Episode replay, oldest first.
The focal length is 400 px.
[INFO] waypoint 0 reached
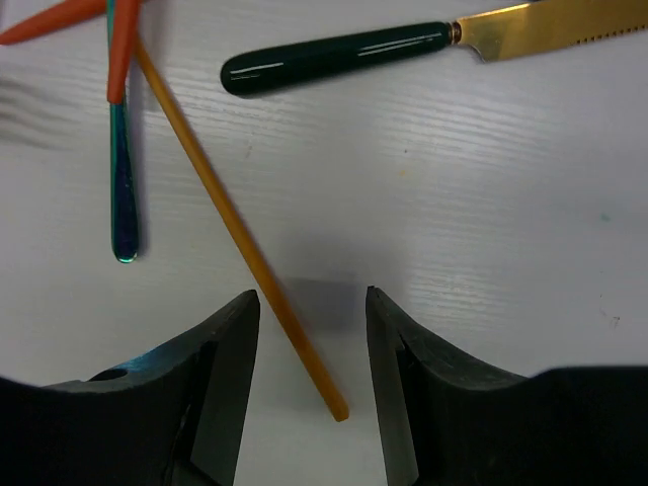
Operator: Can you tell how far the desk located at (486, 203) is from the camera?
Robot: That's 160 millimetres.
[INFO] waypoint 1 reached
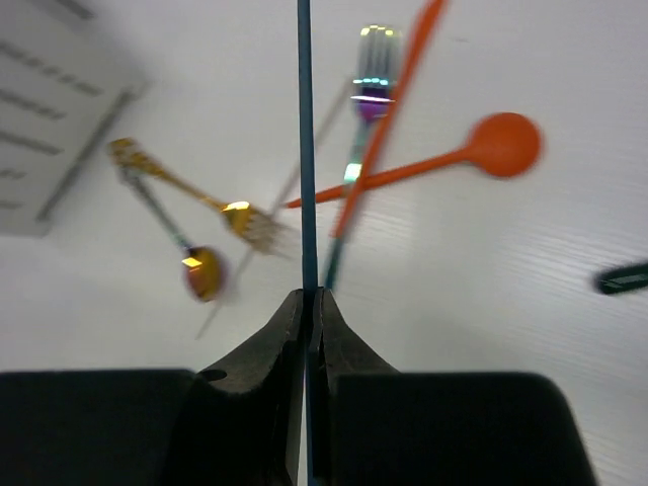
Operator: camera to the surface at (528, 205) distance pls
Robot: Close to 243 millimetres.
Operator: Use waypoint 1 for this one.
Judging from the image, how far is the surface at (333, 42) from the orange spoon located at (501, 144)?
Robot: ~146 millimetres
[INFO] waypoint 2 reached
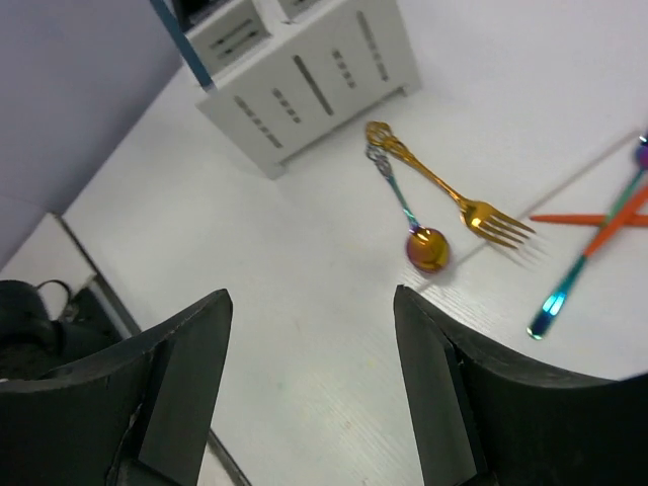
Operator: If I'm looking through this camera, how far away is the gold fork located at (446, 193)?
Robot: About 355 millimetres.
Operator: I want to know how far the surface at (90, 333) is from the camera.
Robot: It's about 426 millimetres away.
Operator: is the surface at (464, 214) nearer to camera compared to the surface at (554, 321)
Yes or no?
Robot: no
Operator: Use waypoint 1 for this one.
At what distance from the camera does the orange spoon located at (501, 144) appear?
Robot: Estimated at 241 millimetres.
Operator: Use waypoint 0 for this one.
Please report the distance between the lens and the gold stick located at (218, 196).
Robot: 162 millimetres.
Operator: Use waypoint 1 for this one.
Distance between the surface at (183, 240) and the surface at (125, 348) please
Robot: I'd say 113 millimetres.
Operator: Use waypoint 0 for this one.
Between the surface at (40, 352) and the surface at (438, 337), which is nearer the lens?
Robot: Should be the surface at (438, 337).
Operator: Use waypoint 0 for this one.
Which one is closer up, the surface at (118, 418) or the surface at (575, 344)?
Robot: The surface at (118, 418), I think.
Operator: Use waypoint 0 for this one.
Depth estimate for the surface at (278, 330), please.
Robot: Roughly 178 millimetres from the viewpoint.
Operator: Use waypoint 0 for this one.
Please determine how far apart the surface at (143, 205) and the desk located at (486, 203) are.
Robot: It comes to 141 millimetres.
